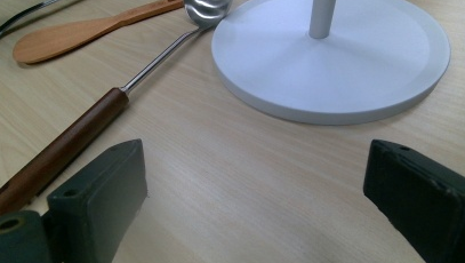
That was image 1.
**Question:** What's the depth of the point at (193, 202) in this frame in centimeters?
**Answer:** 15.4

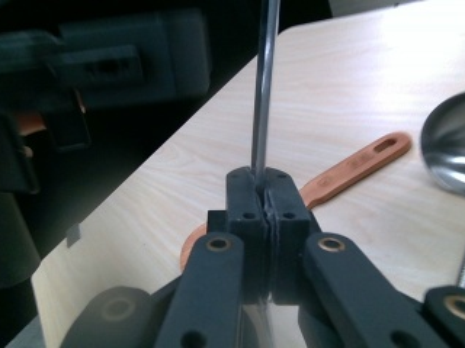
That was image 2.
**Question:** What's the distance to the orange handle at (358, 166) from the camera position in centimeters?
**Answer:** 25.6

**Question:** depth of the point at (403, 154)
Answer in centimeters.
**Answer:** 25.2

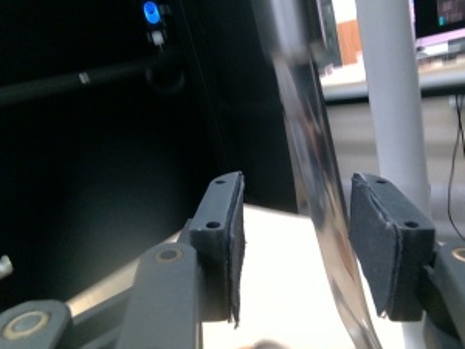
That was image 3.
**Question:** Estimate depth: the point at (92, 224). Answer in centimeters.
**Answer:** 138.1

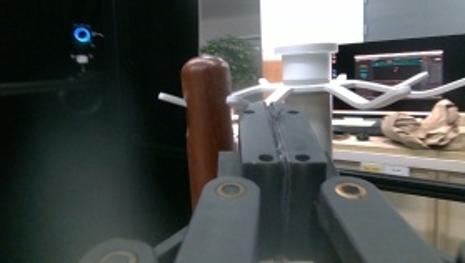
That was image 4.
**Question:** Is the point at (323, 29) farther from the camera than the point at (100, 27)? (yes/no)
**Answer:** yes

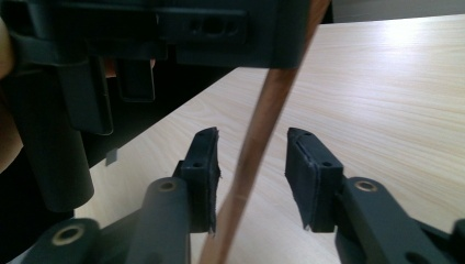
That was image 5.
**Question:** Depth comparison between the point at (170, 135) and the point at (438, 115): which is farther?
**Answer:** point at (170, 135)

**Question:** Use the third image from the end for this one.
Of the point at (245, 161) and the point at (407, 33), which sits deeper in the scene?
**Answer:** point at (245, 161)

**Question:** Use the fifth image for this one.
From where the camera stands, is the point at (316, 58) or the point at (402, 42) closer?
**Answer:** point at (402, 42)

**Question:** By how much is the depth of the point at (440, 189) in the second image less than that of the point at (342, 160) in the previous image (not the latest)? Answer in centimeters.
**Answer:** 111.8

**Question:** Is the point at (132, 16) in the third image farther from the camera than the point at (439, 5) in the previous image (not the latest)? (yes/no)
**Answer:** no

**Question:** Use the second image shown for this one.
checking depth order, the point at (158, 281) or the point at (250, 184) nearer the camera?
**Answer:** point at (250, 184)

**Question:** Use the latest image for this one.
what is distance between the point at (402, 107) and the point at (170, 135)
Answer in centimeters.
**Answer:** 32.3

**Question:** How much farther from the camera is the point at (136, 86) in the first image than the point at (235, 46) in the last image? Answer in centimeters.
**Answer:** 15.6

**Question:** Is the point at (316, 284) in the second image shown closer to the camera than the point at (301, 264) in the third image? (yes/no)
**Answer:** yes

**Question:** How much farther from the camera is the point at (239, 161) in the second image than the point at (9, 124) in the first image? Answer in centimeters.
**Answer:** 14.2

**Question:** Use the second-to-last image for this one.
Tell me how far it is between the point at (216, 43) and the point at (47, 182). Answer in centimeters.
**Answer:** 356.5

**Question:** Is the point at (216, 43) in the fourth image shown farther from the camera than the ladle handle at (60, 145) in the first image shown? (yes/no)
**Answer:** yes

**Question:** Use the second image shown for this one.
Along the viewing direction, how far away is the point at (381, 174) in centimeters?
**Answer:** 24.9

